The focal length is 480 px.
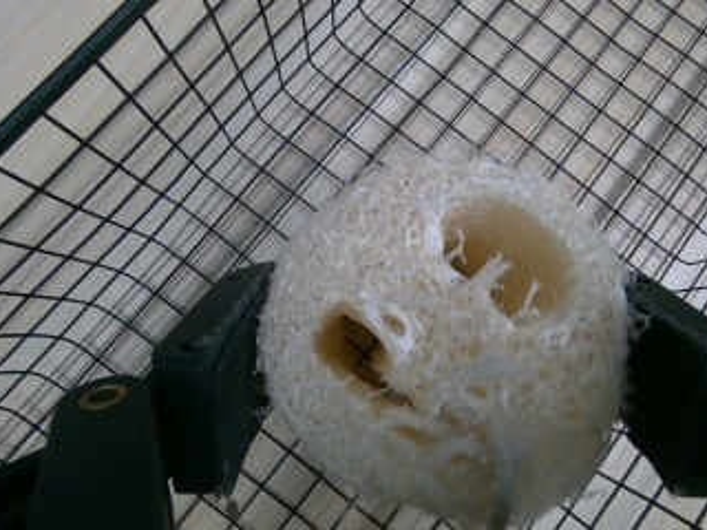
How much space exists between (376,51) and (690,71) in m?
0.12

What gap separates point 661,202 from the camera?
0.16 meters

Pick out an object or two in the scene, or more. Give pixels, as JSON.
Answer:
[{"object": "cream loofah sponge", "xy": [451, 341]}]

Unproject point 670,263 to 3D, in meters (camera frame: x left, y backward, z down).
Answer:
(-0.111, -0.160, 0.000)

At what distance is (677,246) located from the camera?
0.16 m

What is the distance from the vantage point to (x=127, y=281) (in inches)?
6.25

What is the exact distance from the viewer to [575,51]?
0.559ft

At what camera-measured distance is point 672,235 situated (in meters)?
0.16

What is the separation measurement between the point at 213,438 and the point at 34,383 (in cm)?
11.5

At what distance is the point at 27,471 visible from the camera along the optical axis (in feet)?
0.21

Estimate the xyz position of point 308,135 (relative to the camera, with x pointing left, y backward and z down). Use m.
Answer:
(0.015, -0.165, -0.044)

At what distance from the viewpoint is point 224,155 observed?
164 millimetres

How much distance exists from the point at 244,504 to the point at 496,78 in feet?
0.54

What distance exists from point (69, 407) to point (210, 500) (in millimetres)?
102

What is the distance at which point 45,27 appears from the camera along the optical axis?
17.0cm
